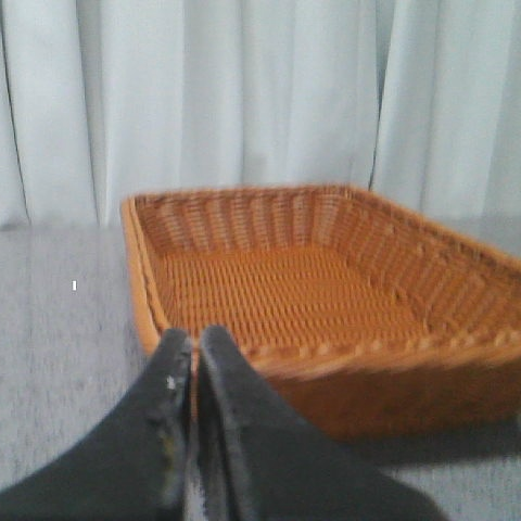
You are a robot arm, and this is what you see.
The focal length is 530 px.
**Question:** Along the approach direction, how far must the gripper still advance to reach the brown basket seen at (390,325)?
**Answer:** 22.9 cm

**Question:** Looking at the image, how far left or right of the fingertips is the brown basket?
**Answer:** 14.1 cm to the right

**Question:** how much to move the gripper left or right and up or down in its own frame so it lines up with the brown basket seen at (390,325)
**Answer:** 14.1 cm to the right, 11.5 cm down

